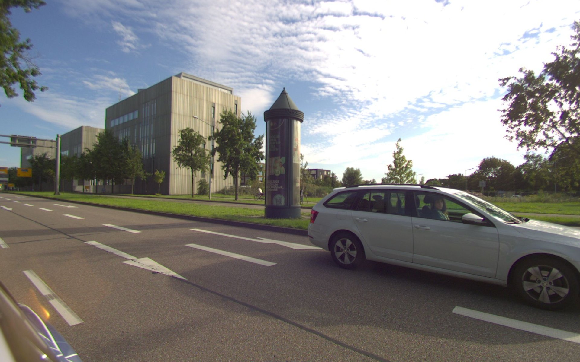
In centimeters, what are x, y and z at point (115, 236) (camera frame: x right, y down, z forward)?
(-497, 162, 880)

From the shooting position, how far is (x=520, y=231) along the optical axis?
376 cm

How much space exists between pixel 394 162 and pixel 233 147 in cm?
2057

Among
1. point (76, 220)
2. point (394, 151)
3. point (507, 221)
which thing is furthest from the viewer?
point (394, 151)

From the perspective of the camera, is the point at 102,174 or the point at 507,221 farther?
the point at 102,174

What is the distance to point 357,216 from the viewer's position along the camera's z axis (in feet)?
16.9

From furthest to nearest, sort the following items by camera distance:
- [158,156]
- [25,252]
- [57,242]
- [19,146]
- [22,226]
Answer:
1. [158,156]
2. [19,146]
3. [22,226]
4. [57,242]
5. [25,252]

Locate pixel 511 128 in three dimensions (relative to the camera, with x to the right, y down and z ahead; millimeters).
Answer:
(14512, -3246, 19365)

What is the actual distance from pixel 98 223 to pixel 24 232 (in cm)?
257

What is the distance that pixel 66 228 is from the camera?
1068 cm

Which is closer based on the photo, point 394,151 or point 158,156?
point 394,151

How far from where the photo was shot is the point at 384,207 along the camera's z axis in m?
5.61

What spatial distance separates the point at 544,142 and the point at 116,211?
26079 mm

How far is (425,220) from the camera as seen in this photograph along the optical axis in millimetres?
4451

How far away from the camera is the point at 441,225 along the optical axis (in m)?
4.28

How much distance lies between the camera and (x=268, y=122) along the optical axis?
1260 centimetres

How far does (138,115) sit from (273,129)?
69405 mm

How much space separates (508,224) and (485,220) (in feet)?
0.83

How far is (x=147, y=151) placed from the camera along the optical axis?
221ft

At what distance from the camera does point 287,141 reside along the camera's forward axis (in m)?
12.1

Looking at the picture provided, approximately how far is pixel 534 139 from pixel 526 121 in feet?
6.05

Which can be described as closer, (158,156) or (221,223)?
(221,223)

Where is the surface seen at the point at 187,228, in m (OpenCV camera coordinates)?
(-3.49, 1.67, 10.69)
